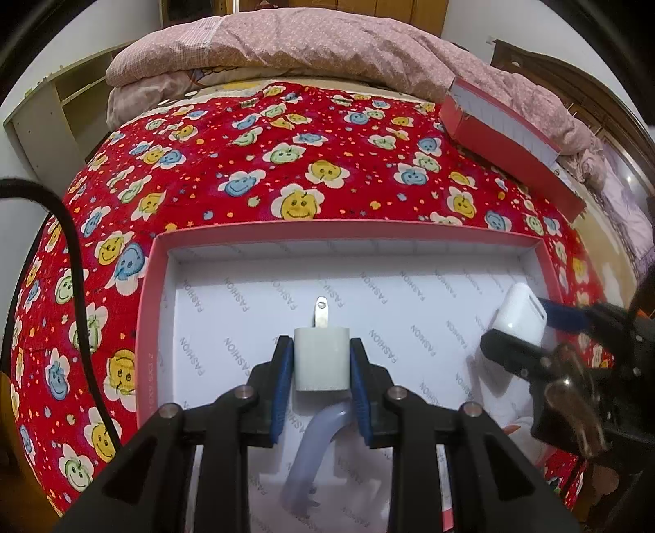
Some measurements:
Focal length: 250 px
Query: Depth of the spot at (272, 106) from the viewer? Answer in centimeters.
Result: 28.4 centimetres
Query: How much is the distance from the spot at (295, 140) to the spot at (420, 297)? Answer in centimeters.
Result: 18.9 centimetres
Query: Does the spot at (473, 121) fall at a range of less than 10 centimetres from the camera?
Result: no
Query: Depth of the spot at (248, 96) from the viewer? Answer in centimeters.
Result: 31.2 centimetres
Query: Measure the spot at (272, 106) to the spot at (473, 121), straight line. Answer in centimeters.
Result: 27.0 centimetres
